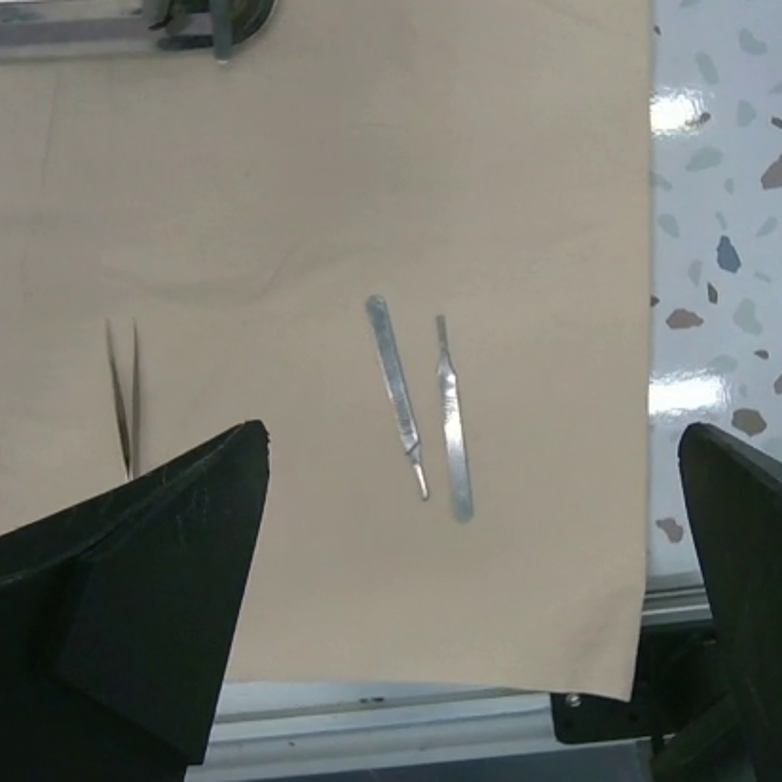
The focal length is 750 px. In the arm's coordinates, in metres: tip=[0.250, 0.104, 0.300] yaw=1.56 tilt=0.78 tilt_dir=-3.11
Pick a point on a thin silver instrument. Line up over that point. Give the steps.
Thin silver instrument: at (378, 312)
Going straight down, the gripper lands at: (500, 336)
Offset right in the picture: about -0.070 m
Offset up in the picture: about 0.014 m
Picture right, in the arm's axes = (cos(yaw), sin(yaw)) = (cos(1.56), sin(1.56)) = (0.011, 1.000)
Picture up, in the arm's axes = (-sin(yaw), cos(yaw)) = (-1.000, 0.011)
Move = offset right * picture right + offset up * picture up = -0.070 * (0.011, 1.000) + 0.014 * (-1.000, 0.011) = (-0.015, -0.070) m
New position = tip + move = (0.250, 0.104) + (-0.015, -0.070) = (0.235, 0.034) m
Length of the move = sqrt((-0.015)^2 + (-0.070)^2) = 0.072 m
Lined up to begin with (within 0.02 m)? 0.072 >= 0.02, so no
